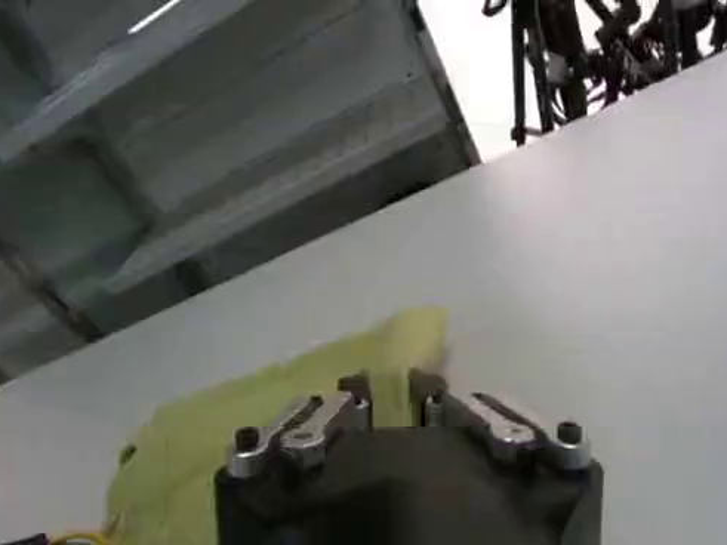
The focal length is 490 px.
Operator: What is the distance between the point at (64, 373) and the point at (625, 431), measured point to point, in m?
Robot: 0.67 m.
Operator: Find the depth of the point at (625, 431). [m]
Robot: 0.21 m.
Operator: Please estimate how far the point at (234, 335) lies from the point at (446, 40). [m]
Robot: 1.07 m.
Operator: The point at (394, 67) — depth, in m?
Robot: 1.26 m.
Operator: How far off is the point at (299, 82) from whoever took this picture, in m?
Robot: 1.29 m.
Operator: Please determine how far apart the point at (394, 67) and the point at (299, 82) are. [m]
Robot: 0.25 m.
